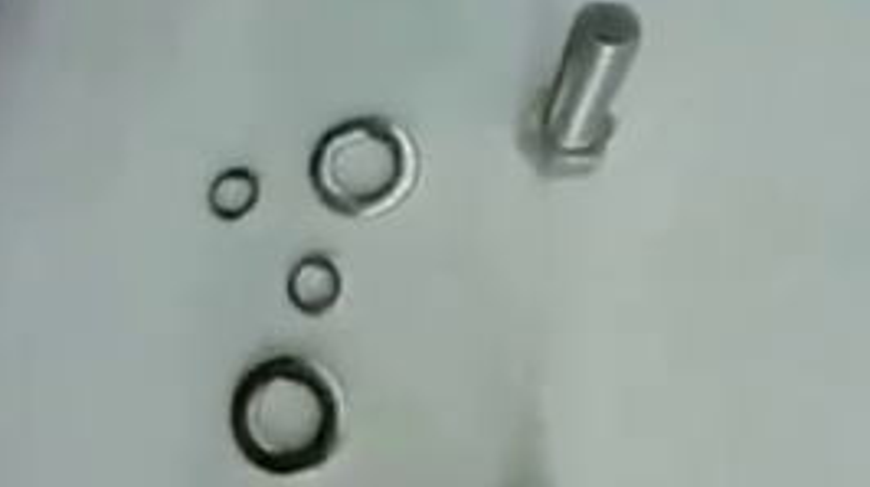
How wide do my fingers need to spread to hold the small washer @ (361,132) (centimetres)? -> I'd estimate 3.5 cm.
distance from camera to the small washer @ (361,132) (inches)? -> 8.9 in.
